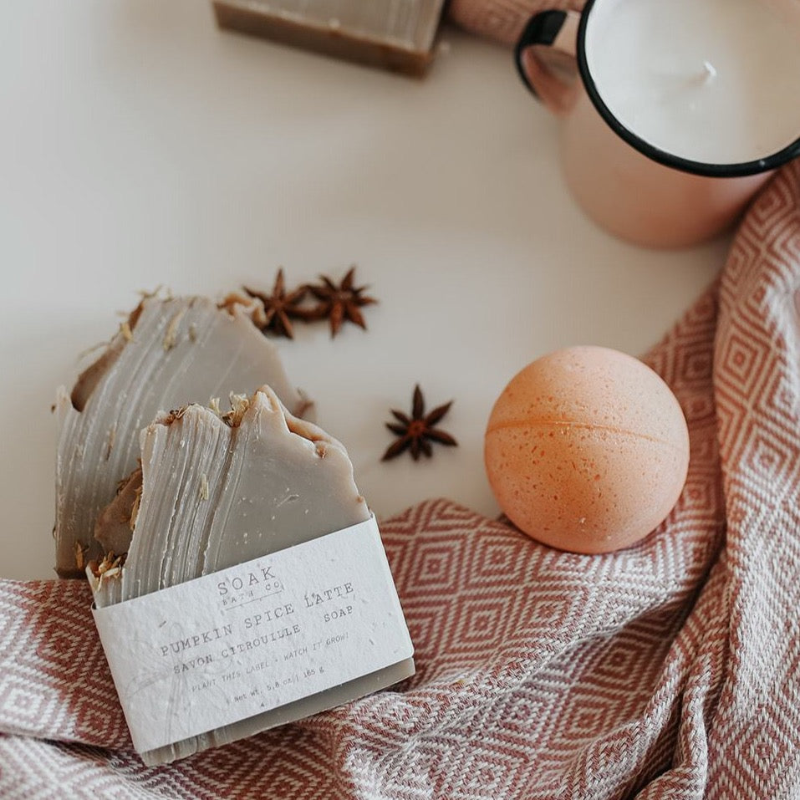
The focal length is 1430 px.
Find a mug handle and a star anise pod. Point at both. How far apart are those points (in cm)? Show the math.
Mug handle: pixel (550, 58), depth ≈ 48.3 cm
Star anise pod: pixel (418, 429), depth ≈ 48.5 cm
Difference in the image plane ≈ 13.2 cm
Depth difference = 48.5 - 48.3 = 0.2 cm
Total distance = √(difference in the image plane² + depth difference²) = √(13.2² + 0.2²) = 13.2 cm
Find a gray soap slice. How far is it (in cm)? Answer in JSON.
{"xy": [236, 520], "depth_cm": 42.4}
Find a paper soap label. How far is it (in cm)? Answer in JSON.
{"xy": [254, 635], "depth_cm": 42.4}
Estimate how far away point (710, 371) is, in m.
0.496
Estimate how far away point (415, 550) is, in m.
0.470
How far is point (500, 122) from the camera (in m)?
0.525
